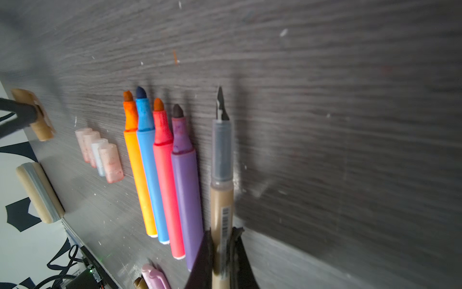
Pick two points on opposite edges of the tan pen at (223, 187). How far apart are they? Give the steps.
Physical span ~ 1.1 cm
Opposite edges: (210, 187), (233, 187)
Apparent span = 233 - 210 = 23 px
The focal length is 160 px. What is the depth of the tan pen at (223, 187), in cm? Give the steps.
Distance = focal length * physical span / apparent span = 160 * 1.1 / 23 = 7.7 cm
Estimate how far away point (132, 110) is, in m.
0.11
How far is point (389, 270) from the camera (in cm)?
6.6
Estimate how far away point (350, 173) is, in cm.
6.2
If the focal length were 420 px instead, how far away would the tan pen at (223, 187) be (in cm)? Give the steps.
Distance = focal length * physical span / apparent span = 420 * 1.1 / 23 = 20.1 cm
